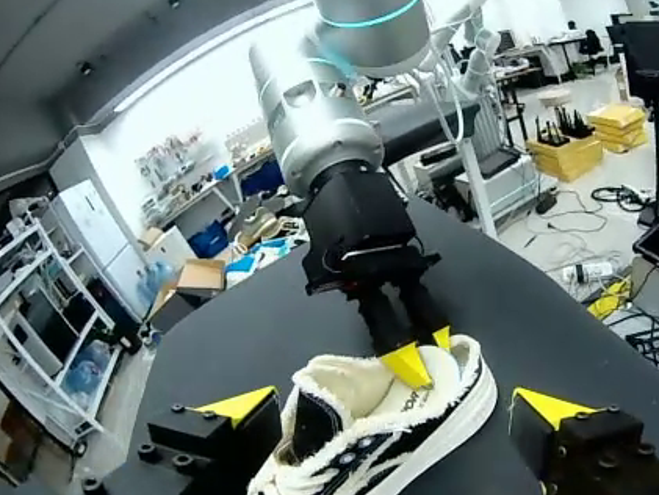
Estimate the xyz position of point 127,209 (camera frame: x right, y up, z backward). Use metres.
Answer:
(-2.896, 0.592, -4.049)

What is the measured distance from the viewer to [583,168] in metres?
1.686

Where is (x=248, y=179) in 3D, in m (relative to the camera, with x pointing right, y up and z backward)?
(-1.085, 0.891, -4.205)

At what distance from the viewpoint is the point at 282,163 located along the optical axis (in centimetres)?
29.1

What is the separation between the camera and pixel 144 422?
46.8 centimetres

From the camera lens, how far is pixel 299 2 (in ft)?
12.081

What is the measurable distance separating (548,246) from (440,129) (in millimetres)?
805

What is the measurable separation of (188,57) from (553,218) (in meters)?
4.663

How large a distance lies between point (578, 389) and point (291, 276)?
50.1cm

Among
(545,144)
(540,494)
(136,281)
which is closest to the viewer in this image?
(540,494)

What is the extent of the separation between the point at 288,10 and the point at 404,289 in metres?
4.849

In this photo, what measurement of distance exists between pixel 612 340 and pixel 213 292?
4.463 ft

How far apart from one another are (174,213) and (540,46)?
616.1 cm

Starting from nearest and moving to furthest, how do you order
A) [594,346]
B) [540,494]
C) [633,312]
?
[540,494] < [594,346] < [633,312]

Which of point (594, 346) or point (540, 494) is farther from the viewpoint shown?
point (594, 346)

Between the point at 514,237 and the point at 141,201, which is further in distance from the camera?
the point at 141,201

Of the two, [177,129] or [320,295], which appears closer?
[320,295]

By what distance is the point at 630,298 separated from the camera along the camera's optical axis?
737 millimetres

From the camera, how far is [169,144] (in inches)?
163.85

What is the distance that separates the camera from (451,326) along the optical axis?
323 mm

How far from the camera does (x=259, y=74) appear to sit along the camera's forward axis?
1.065 feet

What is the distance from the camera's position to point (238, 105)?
4184 mm

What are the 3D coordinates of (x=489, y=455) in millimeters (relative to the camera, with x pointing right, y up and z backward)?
(114, -157, -192)
